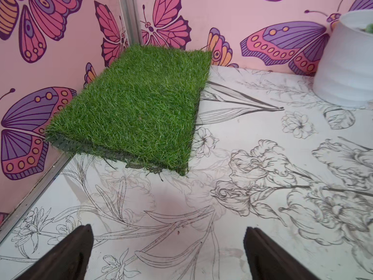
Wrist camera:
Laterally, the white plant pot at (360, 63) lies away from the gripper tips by 29 centimeters right.
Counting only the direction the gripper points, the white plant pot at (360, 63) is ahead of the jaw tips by 21 centimeters.
